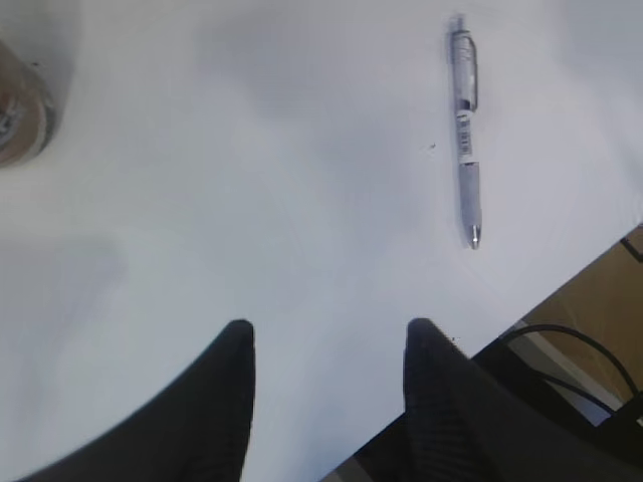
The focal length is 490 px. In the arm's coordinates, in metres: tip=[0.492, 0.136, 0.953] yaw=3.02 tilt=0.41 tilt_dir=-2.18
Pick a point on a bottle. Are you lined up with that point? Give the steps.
Bottle: at (27, 112)
Spot straight below the gripper: (266, 275)
Offset right in the image ≈ -0.114 m
Offset up in the image ≈ 0.080 m
Image right, in the arm's axes = (cos(yaw), sin(yaw)) = (cos(3.02), sin(3.02)) = (-0.993, 0.121)
Image up, in the arm's axes = (-sin(yaw), cos(yaw)) = (-0.121, -0.993)
Move = offset right * image right + offset up * image up = -0.114 * (-0.993, 0.121) + 0.080 * (-0.121, -0.993) = (0.104, -0.093) m
New position = tip + move = (0.492, 0.136) + (0.104, -0.093) = (0.596, 0.043) m
Distance to move = sqrt(0.104^2 + (-0.093)^2) = 0.140 m
Lined up (within 0.02 m)? 0.140 >= 0.02, so no
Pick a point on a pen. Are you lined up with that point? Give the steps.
Pen: at (463, 47)
Spot straight below the gripper: (266, 275)
Offset right in the image ≈ 0.122 m
Offset up in the image ≈ 0.143 m
Image right, in the arm's axes = (cos(yaw), sin(yaw)) = (cos(3.02), sin(3.02)) = (-0.993, 0.121)
Image up, in the arm's axes = (-sin(yaw), cos(yaw)) = (-0.121, -0.993)
Move = offset right * image right + offset up * image up = 0.122 * (-0.993, 0.121) + 0.143 * (-0.121, -0.993) = (-0.138, -0.127) m
New position = tip + move = (0.492, 0.136) + (-0.138, -0.127) = (0.354, 0.009) m
Distance to move = sqrt((-0.138)^2 + (-0.127)^2) = 0.188 m
Lined up (within 0.02 m)? 0.188 >= 0.02, so no
